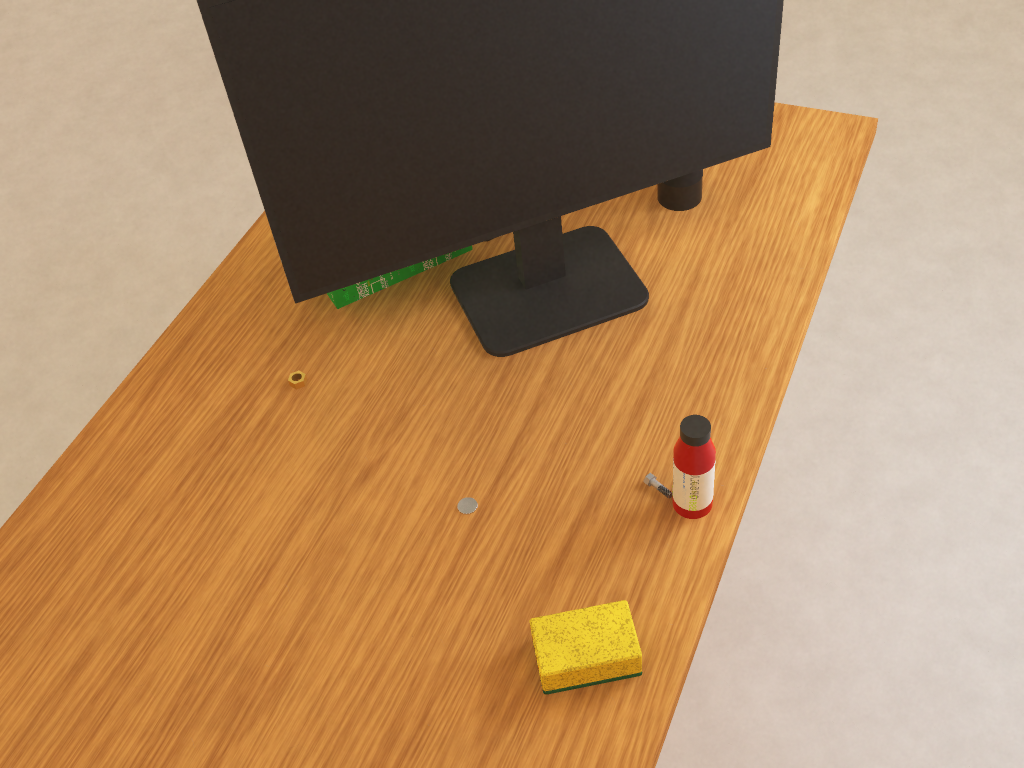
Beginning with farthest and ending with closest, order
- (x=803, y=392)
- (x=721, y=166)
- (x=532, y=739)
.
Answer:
(x=803, y=392) > (x=721, y=166) > (x=532, y=739)

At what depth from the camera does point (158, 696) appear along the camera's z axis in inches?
44.36

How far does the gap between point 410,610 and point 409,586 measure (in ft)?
0.09

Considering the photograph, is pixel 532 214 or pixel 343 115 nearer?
pixel 343 115

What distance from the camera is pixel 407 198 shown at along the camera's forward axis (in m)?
1.27

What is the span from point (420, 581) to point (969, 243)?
1698 mm

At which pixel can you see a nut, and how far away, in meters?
[295, 377], 1.393 meters

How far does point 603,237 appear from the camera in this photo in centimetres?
150.3

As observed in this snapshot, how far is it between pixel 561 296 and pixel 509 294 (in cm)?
6.6

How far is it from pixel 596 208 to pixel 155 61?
6.879ft

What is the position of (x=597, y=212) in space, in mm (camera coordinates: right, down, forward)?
(116, -232, 1553)

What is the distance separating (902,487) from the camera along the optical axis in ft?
6.63

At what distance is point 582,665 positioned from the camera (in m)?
1.06

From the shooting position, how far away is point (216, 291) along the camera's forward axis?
1.52 meters

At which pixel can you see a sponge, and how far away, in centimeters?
(586, 647), 107.5 centimeters

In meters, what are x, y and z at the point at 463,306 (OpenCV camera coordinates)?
(-0.061, -0.097, 1.442)

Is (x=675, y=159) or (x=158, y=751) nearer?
(x=158, y=751)

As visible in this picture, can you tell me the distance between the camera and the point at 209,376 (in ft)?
4.64

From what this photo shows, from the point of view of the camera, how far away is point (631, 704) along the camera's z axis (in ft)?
3.53
